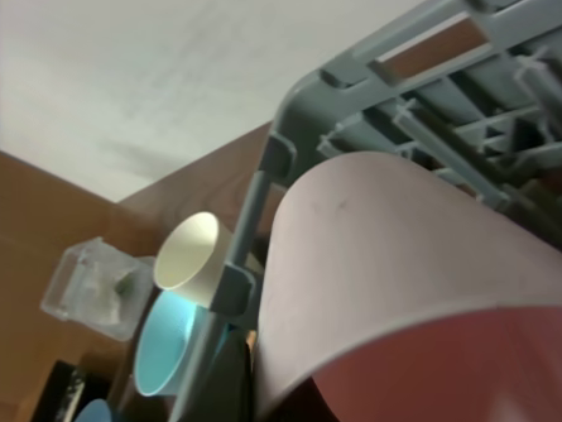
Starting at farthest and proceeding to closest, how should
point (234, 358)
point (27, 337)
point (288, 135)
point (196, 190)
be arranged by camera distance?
point (27, 337) > point (196, 190) > point (288, 135) > point (234, 358)

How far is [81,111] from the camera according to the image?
0.698 meters

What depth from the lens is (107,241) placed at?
1057 mm

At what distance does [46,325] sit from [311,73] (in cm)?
112.0

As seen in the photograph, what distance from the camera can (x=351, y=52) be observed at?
0.808 ft

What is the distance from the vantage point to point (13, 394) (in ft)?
3.327

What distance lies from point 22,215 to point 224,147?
75.4cm

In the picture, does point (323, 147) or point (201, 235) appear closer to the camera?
point (323, 147)

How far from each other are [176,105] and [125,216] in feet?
1.711

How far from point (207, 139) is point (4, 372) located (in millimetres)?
879

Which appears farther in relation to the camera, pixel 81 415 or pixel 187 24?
pixel 81 415

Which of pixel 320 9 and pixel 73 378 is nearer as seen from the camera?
pixel 320 9

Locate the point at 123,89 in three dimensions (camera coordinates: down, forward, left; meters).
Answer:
(-0.180, 0.588, 0.233)

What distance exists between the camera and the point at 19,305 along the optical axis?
3.424 feet

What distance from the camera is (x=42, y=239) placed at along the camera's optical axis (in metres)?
1.092

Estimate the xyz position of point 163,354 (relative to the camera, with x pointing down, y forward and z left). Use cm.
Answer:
(15.7, 44.0, 12.9)

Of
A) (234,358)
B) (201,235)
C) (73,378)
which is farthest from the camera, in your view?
(73,378)

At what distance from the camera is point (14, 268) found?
104.6 cm

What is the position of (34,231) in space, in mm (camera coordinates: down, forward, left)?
(58, 1084, 683)

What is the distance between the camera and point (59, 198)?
1.129 metres

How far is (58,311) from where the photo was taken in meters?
0.755

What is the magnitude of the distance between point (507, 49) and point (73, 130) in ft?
2.565

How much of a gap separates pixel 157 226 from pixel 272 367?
0.727m
